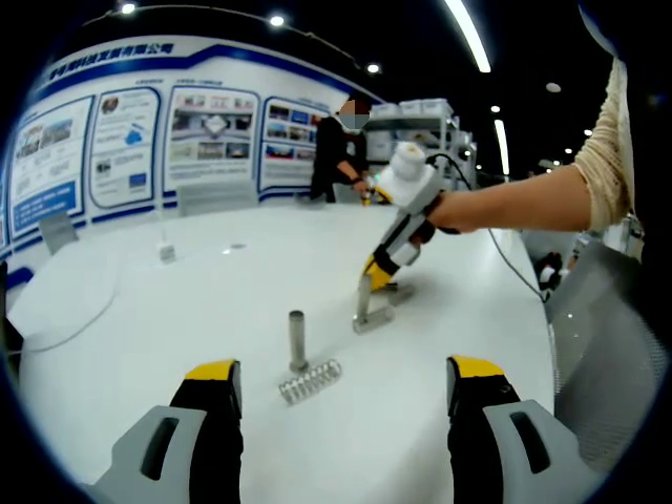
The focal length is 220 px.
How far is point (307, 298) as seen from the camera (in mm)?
290

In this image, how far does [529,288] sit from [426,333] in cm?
34.0

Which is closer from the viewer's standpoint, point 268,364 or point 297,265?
point 268,364

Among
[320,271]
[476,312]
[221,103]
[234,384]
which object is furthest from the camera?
[221,103]

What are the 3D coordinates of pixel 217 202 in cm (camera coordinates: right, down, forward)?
(-59.5, -27.0, 94.8)

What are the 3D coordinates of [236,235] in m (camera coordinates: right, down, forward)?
(-0.278, -0.059, 0.555)

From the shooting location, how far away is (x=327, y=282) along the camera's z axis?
1.116 ft

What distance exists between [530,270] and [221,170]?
7.517ft

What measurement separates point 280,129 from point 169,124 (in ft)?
3.93

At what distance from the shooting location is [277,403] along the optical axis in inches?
5.40

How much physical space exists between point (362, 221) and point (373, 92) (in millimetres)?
3158

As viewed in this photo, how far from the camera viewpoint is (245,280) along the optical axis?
32.0 centimetres

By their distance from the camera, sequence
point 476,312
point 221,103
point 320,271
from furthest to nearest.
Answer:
point 221,103, point 320,271, point 476,312

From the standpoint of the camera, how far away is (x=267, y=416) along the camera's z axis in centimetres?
12.5

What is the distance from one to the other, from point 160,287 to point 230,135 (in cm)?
203.9

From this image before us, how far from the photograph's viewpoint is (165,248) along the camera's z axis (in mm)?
323

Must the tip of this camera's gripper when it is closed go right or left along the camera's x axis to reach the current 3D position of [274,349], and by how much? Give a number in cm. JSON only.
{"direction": "left", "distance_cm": 6.6}

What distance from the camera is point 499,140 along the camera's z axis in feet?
10.08

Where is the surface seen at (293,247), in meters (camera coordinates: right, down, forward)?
(-0.105, -0.023, 0.497)

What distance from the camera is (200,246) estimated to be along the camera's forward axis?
0.45 metres

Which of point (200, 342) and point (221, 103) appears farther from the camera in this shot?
point (221, 103)

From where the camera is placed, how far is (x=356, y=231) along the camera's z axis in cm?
68.7

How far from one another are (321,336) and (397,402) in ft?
0.34

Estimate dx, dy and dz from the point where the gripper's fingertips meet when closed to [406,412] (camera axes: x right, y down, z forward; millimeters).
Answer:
(48, 59, 19)

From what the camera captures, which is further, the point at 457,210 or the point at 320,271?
the point at 320,271

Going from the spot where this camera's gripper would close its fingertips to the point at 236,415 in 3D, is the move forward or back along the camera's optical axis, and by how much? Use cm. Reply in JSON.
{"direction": "back", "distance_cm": 4.5}

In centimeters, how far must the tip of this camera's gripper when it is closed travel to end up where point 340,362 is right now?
8.0
